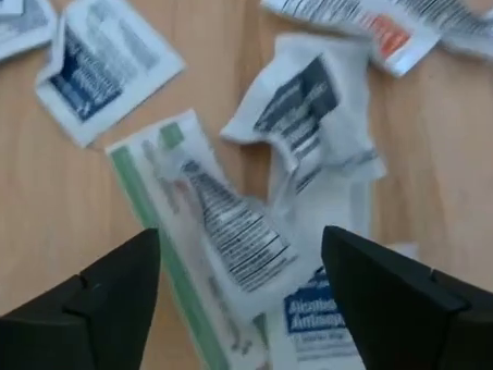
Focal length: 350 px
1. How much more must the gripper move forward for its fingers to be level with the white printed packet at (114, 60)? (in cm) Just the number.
4.2
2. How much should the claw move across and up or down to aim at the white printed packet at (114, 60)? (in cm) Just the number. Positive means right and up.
(-4.5, 5.2)
